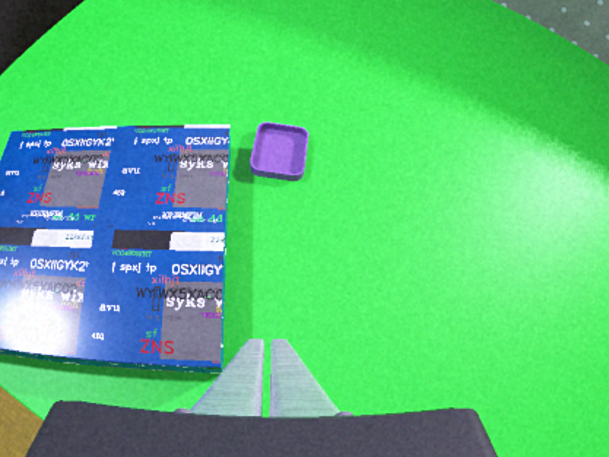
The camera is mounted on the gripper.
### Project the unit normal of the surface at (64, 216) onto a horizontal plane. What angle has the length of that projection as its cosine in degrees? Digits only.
90

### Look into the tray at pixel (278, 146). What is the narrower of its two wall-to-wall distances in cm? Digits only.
5.1

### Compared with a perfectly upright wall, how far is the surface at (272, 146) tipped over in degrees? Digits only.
90

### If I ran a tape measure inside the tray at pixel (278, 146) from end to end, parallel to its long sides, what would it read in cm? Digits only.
6.0

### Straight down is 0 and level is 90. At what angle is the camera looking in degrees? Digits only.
28

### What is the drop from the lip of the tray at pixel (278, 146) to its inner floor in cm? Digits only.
0.9

